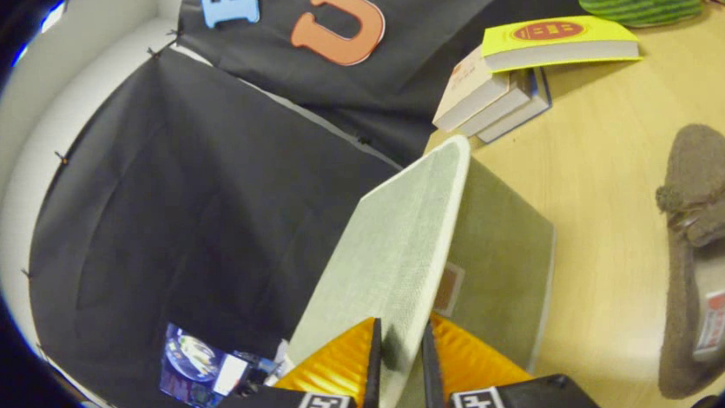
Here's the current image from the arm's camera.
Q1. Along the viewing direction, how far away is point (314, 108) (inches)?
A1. Maybe 43.5 in.

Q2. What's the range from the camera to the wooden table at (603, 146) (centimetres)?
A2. Roughly 24.8 cm.

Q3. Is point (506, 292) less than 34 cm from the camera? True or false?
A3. True

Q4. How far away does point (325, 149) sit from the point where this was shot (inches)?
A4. About 43.3 in.

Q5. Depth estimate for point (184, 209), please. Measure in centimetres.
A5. It's about 94.1 cm away.

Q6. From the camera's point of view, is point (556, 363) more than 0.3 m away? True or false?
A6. False

